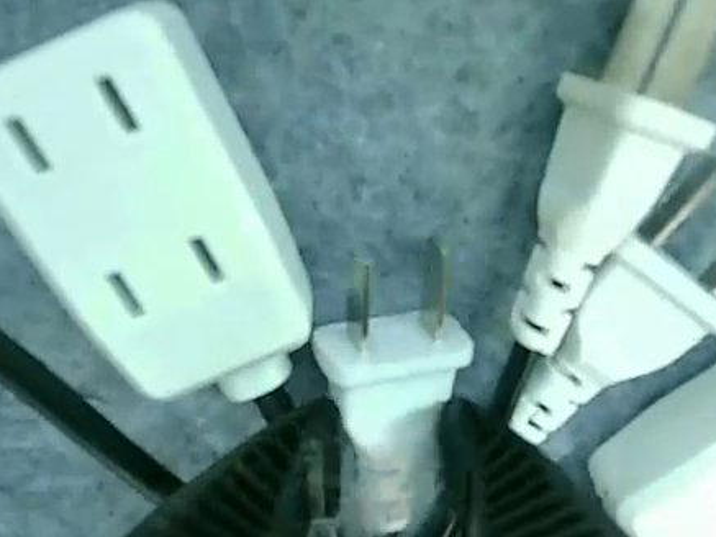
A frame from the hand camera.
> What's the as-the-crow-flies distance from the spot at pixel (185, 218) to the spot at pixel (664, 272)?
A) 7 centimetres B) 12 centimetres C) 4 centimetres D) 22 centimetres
A)
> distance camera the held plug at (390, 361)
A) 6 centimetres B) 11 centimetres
B)
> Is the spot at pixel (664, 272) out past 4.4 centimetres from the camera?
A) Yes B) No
A)
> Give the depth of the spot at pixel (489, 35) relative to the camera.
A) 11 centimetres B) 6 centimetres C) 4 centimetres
A)
